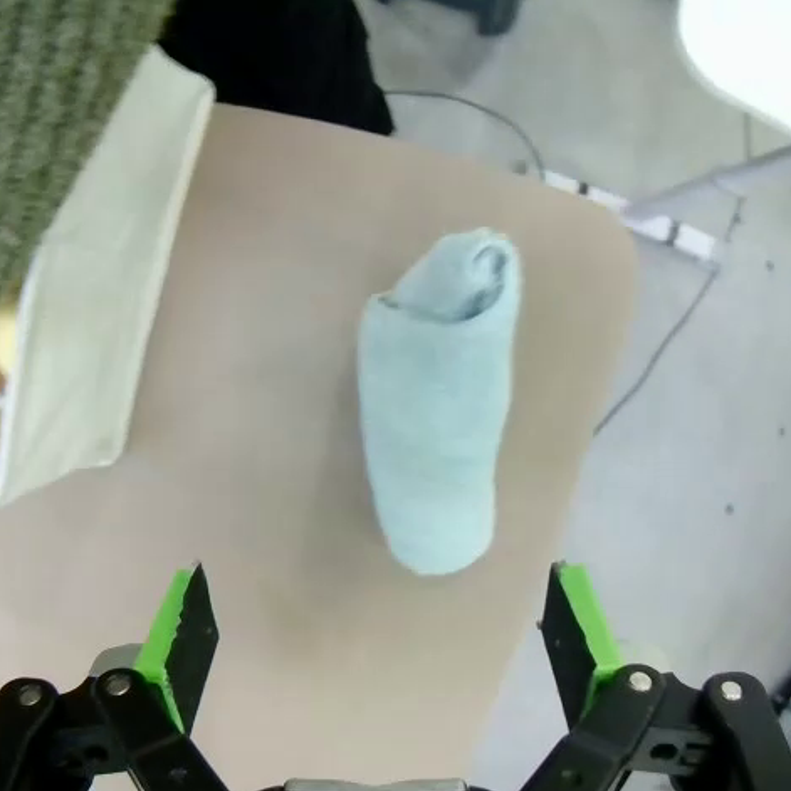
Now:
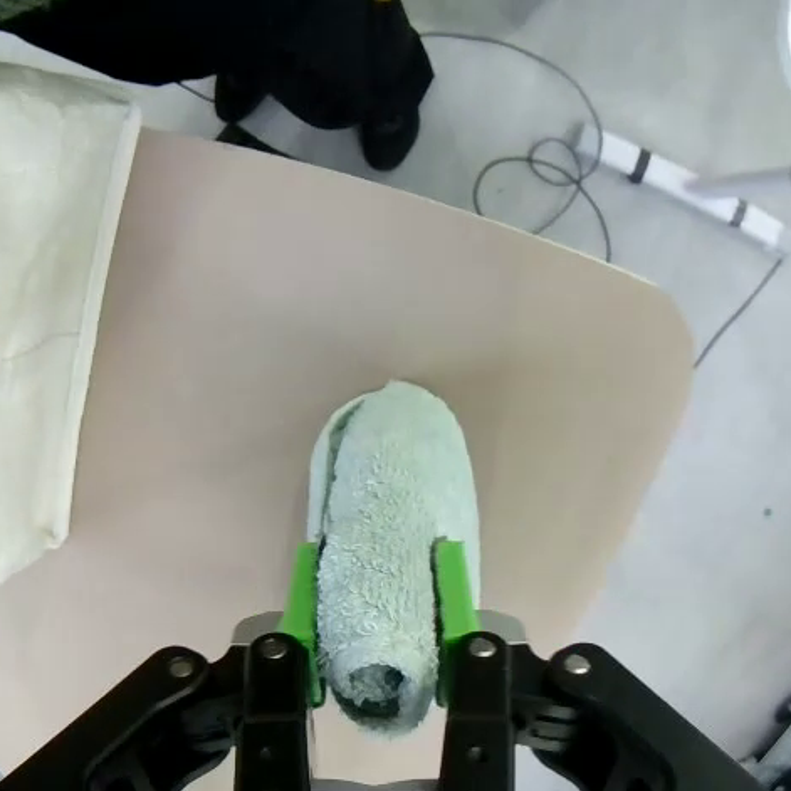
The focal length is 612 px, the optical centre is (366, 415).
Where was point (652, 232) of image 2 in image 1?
hidden
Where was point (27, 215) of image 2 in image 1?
[140, 140]
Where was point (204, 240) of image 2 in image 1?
[259, 185]
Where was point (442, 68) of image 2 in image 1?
[401, 120]
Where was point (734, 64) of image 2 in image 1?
[658, 100]
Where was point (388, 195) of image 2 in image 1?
[396, 146]
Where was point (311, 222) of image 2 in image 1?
[343, 169]
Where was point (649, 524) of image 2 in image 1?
[617, 531]
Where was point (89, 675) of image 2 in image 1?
[127, 608]
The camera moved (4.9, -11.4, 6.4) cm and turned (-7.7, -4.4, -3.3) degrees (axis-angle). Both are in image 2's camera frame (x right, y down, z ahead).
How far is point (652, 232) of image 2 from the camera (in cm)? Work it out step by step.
In image 1: hidden, so can't triangulate
Depth by eye ≈ 107.2 cm
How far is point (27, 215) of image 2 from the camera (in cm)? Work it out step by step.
In image 1: (140, 140)
Lens distortion: too large to triangulate
Depth by eye ≈ 21.9 cm
